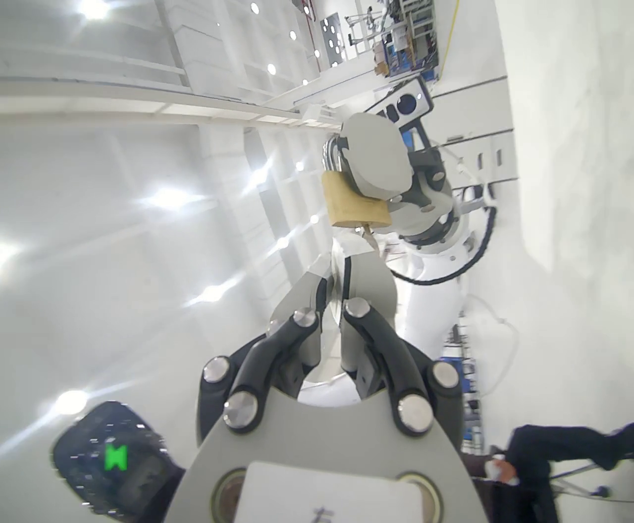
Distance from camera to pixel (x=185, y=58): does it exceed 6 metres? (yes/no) no
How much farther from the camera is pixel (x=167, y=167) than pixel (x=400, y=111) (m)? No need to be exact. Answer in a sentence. Compared with pixel (x=400, y=111), pixel (x=167, y=167) is farther from the lens by 3.0 metres.
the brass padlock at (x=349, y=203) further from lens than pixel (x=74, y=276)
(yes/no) no
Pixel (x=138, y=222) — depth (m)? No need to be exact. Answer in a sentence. The range from the camera to pixel (x=138, y=222) is 2.9 metres.
